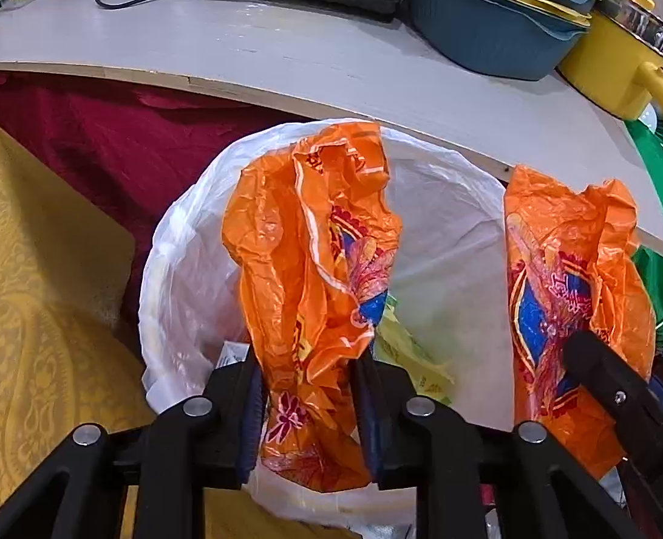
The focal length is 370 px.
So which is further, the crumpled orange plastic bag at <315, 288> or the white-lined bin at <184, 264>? white-lined bin
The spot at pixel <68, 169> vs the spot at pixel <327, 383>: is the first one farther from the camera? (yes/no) Yes
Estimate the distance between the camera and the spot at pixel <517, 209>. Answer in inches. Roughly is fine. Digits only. 6
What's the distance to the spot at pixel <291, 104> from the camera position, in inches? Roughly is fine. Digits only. 11
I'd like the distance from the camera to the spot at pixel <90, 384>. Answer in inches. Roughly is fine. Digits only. 7
